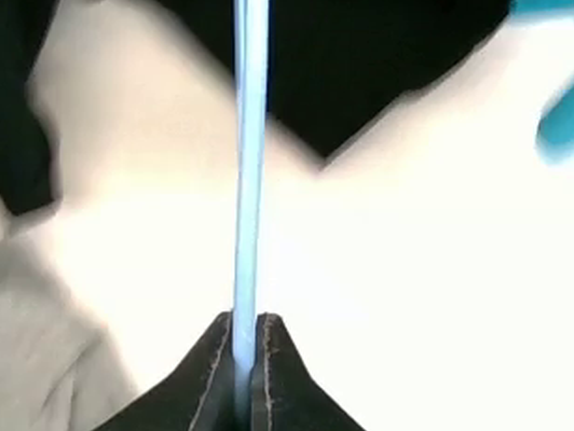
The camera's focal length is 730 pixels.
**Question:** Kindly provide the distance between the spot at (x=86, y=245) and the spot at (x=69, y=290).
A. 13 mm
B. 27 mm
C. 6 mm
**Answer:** B. 27 mm

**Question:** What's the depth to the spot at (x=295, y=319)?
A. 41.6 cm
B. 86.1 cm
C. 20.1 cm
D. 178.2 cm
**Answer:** A. 41.6 cm

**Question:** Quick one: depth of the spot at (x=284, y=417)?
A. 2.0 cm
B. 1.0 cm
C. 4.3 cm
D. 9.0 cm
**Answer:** D. 9.0 cm

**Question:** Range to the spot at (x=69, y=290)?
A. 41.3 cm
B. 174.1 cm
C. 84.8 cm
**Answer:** A. 41.3 cm

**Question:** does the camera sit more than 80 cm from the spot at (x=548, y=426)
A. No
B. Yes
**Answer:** A. No

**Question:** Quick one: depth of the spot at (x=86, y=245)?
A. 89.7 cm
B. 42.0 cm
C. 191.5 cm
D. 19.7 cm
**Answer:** B. 42.0 cm

